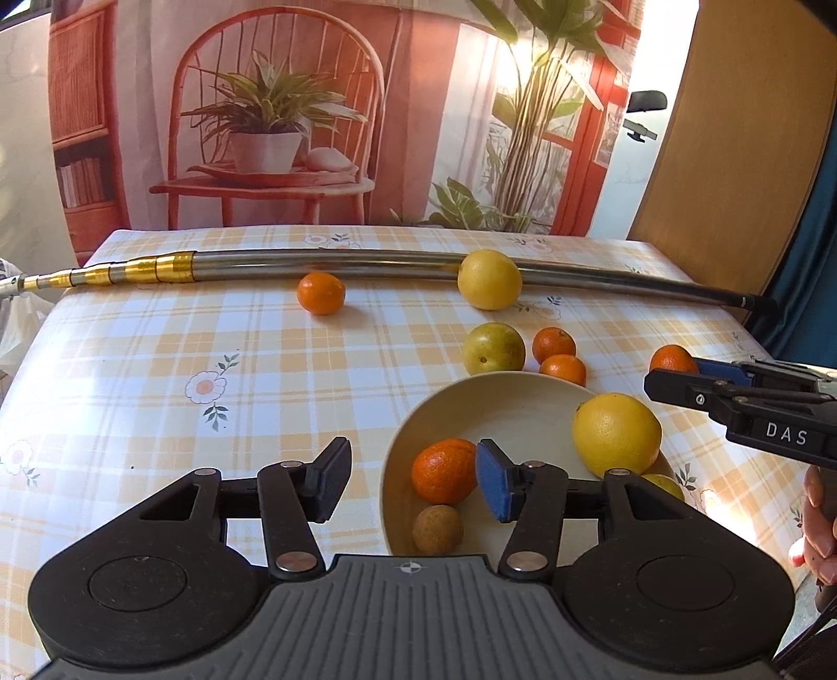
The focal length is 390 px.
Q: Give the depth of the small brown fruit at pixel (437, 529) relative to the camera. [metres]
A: About 0.175 metres from the camera.
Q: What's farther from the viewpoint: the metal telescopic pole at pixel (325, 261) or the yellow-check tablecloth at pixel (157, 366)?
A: I'd go with the metal telescopic pole.
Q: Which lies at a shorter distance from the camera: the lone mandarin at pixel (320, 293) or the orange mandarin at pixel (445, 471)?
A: The nearer one is the orange mandarin.
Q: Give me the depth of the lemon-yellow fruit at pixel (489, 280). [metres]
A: Roughly 0.334 metres from the viewpoint.
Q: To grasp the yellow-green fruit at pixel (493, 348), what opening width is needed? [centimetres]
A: 4.6 centimetres, roughly.
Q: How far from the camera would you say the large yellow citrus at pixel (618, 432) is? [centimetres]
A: The depth is 20.7 centimetres.
